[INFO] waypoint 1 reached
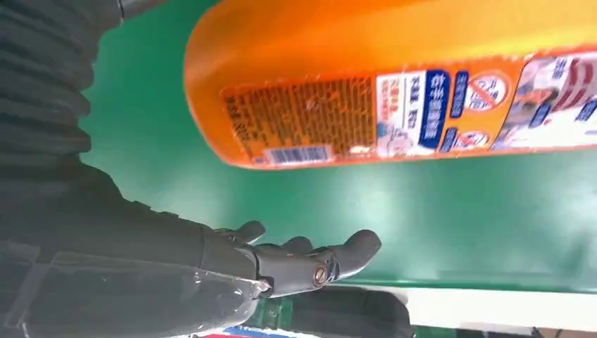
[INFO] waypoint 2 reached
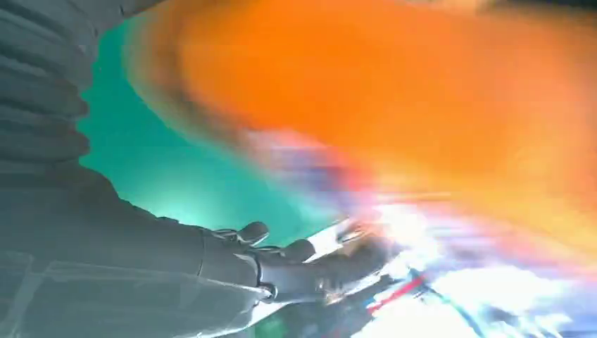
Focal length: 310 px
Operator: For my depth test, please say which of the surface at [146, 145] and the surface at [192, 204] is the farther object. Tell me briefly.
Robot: The surface at [192, 204], by depth.
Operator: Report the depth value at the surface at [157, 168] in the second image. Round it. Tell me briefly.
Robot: Roughly 37 cm.
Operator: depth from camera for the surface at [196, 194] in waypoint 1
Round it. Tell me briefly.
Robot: Its depth is about 37 cm.
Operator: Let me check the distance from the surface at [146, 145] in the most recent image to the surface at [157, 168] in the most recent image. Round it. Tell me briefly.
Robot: Just about 4 cm.
